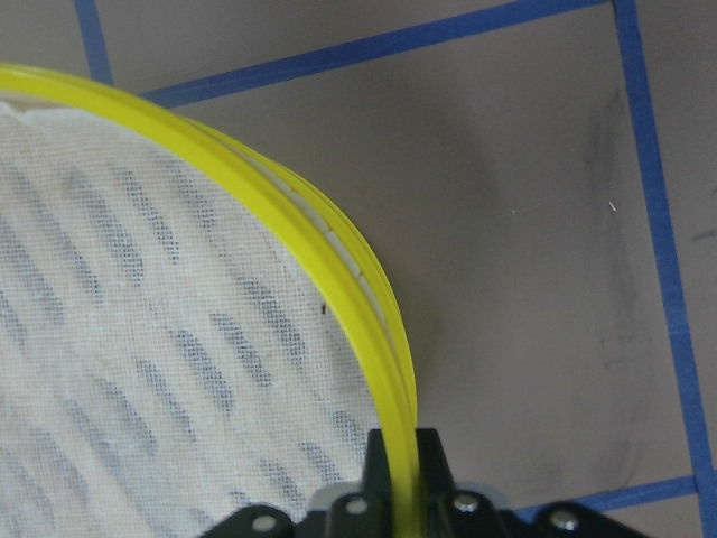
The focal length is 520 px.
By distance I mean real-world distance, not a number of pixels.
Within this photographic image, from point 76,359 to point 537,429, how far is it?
20.3 centimetres

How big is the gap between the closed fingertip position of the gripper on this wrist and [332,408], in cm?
3.0

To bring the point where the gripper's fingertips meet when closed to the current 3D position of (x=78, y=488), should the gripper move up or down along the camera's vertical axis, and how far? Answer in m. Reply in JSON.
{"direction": "down", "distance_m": 0.023}

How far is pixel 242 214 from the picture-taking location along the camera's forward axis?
6.56 inches

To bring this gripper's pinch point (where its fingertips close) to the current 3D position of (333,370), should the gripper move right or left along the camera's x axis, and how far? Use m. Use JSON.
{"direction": "left", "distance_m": 0.022}

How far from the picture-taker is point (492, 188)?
0.239 meters

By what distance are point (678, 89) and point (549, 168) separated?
2.63 inches

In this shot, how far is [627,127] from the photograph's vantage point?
9.23 inches

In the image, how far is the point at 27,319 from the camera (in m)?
0.186

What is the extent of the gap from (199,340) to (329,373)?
50mm

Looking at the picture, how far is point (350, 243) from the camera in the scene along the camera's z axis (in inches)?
7.37

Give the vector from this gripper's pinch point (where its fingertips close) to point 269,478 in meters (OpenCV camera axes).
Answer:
(-0.045, 0.016, 0.025)

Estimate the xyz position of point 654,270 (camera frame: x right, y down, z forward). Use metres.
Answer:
(0.135, 0.002, 0.240)

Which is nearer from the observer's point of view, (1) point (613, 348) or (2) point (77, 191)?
(2) point (77, 191)

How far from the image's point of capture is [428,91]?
236 mm

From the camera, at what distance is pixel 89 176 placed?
0.170 meters

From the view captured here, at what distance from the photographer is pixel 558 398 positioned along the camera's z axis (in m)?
0.248

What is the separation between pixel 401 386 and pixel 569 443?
6.53 inches

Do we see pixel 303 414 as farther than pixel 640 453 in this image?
No

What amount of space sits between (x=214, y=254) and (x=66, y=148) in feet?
0.187

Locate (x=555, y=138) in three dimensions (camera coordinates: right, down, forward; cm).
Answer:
(8.6, -5.8, 23.6)

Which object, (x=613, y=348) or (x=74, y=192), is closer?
(x=74, y=192)

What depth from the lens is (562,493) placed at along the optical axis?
9.94 inches

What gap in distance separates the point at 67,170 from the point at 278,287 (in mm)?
79

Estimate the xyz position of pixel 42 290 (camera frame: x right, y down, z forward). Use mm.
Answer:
(-115, 9, 184)
